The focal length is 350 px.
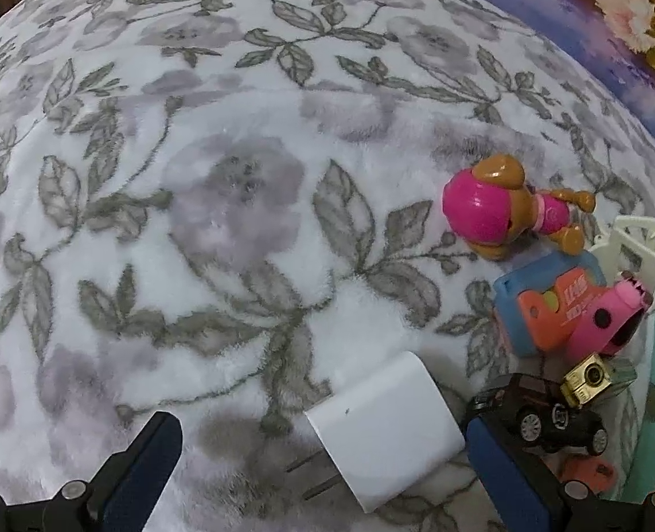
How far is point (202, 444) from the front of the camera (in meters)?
0.112

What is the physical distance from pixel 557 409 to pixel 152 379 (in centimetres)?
15.5

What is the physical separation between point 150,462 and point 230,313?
6.4 centimetres

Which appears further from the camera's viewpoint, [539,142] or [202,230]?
[539,142]

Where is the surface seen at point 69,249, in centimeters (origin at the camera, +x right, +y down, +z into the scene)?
(-11.6, -1.2, 12.9)

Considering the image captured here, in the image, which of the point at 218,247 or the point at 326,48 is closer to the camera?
the point at 218,247

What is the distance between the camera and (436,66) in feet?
0.651

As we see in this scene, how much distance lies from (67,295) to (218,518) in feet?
0.369

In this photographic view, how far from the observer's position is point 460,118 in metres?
0.166

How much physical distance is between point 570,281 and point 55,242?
240 millimetres

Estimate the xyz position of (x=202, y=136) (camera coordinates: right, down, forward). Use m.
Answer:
(-0.058, -0.063, 0.152)

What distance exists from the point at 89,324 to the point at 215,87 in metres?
0.133

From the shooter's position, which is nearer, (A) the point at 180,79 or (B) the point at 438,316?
(B) the point at 438,316

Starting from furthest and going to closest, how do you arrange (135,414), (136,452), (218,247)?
(218,247), (135,414), (136,452)

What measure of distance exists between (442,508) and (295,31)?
0.896 ft

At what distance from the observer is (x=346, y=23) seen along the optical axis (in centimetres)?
20.4

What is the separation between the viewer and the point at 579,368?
103mm

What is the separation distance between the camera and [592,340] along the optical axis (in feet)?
0.357

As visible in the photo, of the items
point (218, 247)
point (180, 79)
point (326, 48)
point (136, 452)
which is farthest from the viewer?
point (326, 48)

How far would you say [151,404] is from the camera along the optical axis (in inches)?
4.48

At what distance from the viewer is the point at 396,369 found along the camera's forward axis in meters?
0.109

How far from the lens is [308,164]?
0.509 feet

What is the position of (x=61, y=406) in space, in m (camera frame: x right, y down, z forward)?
(-0.111, 0.054, 0.107)
